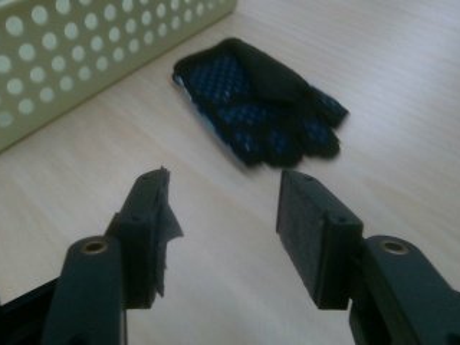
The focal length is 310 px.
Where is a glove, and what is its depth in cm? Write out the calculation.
Pixel: (260, 101)
Edge pixels: (182, 58), (327, 157)
Size in the image = sqrt((327 - 182)^2 + (157 - 58)^2) = 176 px
Physical size: about 13.1 cm
Distance from the camera = focal length * physical size / size in the image = 310 * 13.1 / 176 = 23.1 cm
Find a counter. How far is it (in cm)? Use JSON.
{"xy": [410, 108], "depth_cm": 22.7}
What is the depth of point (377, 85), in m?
0.24
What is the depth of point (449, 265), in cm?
16.0
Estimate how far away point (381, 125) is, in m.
0.22
